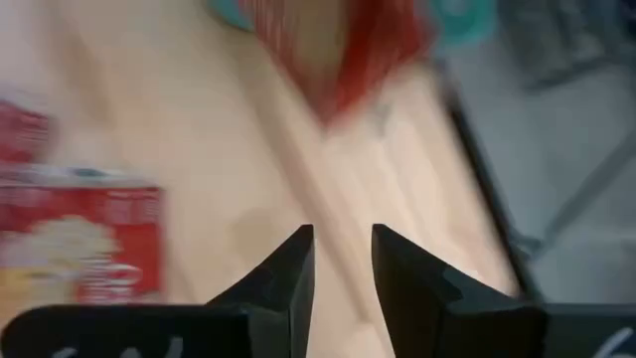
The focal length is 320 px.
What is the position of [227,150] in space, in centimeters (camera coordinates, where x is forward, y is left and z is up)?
(29.2, 8.1, 2.6)

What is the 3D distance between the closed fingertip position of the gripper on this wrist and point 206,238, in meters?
0.19

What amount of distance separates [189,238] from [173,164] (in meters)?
0.06

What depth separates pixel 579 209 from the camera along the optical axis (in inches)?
88.34

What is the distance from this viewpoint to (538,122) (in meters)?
2.23

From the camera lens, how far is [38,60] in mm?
234

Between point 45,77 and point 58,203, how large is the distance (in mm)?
96

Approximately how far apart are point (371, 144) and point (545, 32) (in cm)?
239.9

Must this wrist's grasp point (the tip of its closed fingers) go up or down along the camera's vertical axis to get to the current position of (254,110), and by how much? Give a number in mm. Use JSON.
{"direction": "up", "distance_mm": 86}

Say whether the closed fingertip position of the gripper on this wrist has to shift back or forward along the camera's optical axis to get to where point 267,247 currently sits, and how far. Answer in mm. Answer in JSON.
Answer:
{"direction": "forward", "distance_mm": 183}

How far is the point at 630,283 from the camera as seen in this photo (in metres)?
2.39

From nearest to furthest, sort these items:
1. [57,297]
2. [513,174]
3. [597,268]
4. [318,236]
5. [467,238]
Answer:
[57,297] → [318,236] → [467,238] → [513,174] → [597,268]

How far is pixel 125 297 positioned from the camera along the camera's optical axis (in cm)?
22.2

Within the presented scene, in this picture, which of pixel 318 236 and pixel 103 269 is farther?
pixel 318 236

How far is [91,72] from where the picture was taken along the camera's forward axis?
0.25m

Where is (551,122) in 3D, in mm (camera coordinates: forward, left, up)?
(2328, -1716, 414)

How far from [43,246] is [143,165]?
8.3 centimetres

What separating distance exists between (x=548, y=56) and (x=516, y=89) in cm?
27.6

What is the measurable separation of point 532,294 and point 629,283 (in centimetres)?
286.0

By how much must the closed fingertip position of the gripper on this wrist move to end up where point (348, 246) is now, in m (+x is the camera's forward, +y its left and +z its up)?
(0.227, -0.023, -0.051)

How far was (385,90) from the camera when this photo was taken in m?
0.41

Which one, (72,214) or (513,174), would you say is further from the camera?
(513,174)

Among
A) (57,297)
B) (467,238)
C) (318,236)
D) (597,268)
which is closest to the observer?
(57,297)

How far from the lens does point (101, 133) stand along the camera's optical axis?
9.63 inches

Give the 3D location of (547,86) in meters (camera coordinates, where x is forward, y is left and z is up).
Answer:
(2.269, -1.645, 0.666)

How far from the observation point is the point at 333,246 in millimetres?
327

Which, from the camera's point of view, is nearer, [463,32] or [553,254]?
[463,32]
